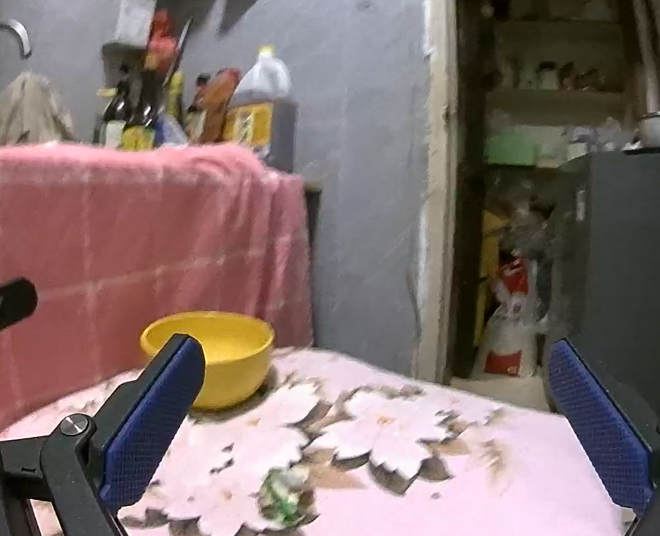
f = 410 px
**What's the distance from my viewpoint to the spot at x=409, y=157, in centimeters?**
The camera is 73.7 centimeters from the spot at x=409, y=157.

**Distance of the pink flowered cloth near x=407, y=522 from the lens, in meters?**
It's 0.230 meters away.

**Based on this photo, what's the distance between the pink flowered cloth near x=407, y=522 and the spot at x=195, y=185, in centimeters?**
42.9 centimeters

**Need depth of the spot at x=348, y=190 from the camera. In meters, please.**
I'd estimate 0.791 meters.

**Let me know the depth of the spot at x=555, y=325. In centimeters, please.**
Close to 128.1 centimeters.

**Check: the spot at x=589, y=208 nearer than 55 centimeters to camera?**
No.

